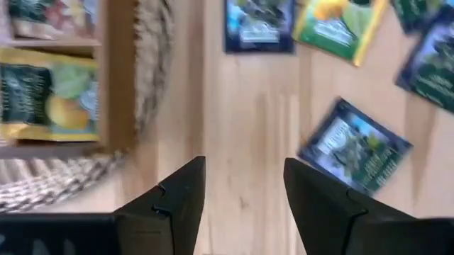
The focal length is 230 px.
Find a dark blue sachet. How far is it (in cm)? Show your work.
Position in the image: (352, 144)
Opposite edges: (319, 126), (391, 174)
Apparent size = sqrt((391 - 319)**2 + (174 - 126)**2) = 87 px
Physical size ~ 7.8 cm
Depth = focal length * physical size / apparent size = 230 * 7.8 / 87 = 20.6 cm
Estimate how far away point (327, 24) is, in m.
0.20
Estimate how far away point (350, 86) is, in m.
0.21
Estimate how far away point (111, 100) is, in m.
0.17
